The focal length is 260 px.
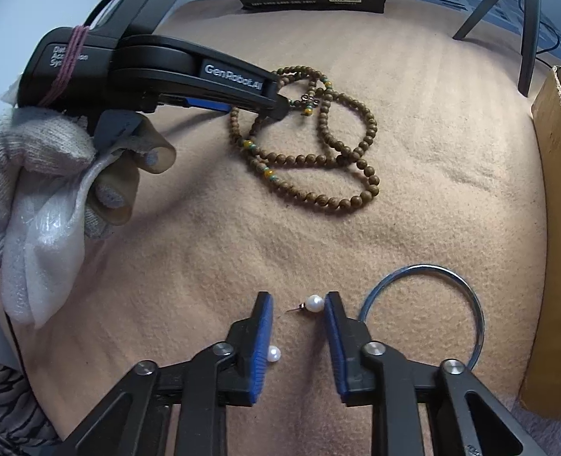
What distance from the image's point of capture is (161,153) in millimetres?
127

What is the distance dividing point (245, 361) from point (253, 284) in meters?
0.07

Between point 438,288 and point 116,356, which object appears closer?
point 438,288

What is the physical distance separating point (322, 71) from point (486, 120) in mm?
151

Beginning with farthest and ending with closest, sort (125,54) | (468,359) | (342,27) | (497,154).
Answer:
(342,27), (497,154), (468,359), (125,54)

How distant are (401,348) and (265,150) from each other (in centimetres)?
14.3

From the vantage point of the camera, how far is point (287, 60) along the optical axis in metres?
0.23

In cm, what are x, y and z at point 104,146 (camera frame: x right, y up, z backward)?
(-8.8, 4.0, -10.3)

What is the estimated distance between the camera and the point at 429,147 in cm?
14.9

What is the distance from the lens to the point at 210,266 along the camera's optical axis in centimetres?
14.8

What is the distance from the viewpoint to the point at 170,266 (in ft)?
0.51

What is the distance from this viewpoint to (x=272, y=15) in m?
0.30

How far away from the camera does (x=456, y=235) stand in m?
0.12

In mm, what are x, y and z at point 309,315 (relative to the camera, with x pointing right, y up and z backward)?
(14, -44, -125)

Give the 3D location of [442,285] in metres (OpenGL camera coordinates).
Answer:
(0.083, -0.030, -0.114)

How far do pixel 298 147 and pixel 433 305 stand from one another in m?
0.13

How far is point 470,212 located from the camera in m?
0.12

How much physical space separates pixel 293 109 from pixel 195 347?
0.18 meters

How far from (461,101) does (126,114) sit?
0.788ft

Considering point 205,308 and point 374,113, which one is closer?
point 205,308

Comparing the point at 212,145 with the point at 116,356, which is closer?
the point at 116,356

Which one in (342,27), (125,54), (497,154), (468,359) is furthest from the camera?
(342,27)

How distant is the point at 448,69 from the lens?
0.18 metres
